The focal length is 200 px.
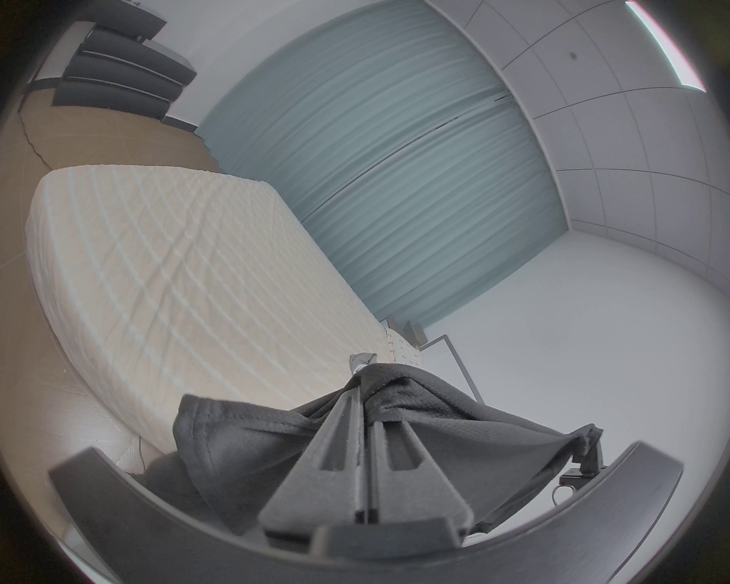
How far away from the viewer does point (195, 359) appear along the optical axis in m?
0.336

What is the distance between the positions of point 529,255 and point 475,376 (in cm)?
157.7

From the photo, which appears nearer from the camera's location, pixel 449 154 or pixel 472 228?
pixel 449 154

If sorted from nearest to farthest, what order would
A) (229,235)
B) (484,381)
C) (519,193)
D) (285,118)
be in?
(229,235), (484,381), (285,118), (519,193)

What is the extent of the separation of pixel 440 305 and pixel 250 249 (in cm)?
191.1

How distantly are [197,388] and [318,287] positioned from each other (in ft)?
2.732

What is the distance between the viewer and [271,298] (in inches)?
27.42

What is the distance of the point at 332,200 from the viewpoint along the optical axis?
1681 millimetres

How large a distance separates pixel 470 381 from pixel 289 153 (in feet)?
8.011

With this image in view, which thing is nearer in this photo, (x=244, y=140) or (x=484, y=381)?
(x=484, y=381)

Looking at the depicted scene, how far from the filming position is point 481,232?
1.762 metres

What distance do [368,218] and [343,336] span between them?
3.805 feet

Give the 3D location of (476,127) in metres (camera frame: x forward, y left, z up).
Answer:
(1.353, -1.065, 1.539)

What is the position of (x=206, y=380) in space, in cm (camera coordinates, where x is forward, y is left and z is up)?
(33.3, 33.8, -19.2)

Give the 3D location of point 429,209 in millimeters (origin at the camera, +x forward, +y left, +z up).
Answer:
(1694, -610, 761)

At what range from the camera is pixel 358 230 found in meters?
1.786

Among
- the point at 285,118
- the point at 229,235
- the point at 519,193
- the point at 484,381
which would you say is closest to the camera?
the point at 229,235

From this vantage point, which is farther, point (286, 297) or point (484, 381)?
point (484, 381)

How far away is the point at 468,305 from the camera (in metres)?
2.018

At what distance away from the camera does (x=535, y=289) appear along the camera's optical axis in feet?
4.990

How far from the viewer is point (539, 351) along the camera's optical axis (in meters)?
1.090

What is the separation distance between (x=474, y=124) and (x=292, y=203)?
188.2cm

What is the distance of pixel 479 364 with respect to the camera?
4.512ft
